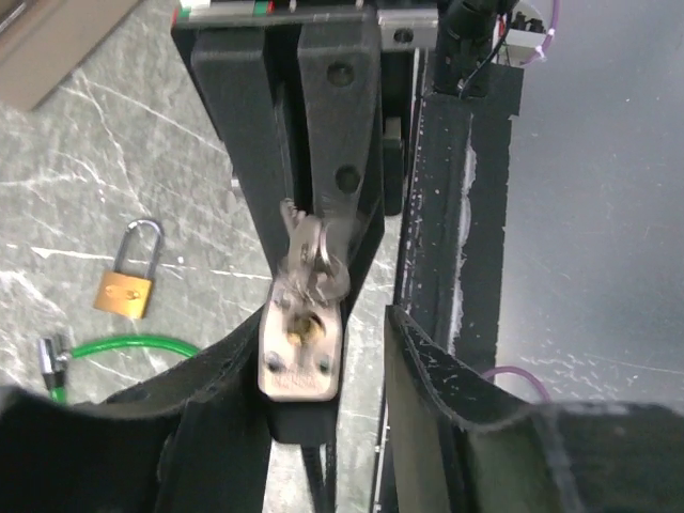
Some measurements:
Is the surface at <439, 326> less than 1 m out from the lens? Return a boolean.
true
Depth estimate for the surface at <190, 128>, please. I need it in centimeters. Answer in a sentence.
Relative to the camera, the surface at <190, 128> sits at a depth of 57.7 cm.
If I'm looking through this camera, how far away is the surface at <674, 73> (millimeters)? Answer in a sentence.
The z-distance from the camera to the surface at <674, 73> is 592 mm.
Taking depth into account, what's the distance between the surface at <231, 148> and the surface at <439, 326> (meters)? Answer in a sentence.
In the real scene, the surface at <231, 148> and the surface at <439, 326> are separated by 0.437 m, point to point.
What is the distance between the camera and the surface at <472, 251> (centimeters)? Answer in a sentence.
From where the picture was taken, the surface at <472, 251> is about 55.1 cm away.
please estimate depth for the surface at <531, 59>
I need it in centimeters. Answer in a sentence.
Relative to the camera, the surface at <531, 59> sits at a depth of 59.1 cm.
